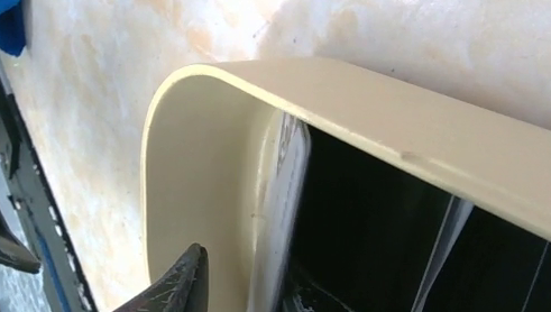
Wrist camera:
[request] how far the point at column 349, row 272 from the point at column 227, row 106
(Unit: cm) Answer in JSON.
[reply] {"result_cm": 6.0}
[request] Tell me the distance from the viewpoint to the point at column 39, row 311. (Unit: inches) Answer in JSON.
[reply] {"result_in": 20.3}
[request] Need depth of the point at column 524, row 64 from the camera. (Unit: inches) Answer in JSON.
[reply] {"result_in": 3.8}
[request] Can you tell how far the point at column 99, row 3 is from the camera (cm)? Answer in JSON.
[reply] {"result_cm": 24.8}
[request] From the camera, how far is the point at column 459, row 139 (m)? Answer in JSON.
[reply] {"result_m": 0.077}
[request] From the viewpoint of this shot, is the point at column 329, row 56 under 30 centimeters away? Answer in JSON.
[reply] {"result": true}
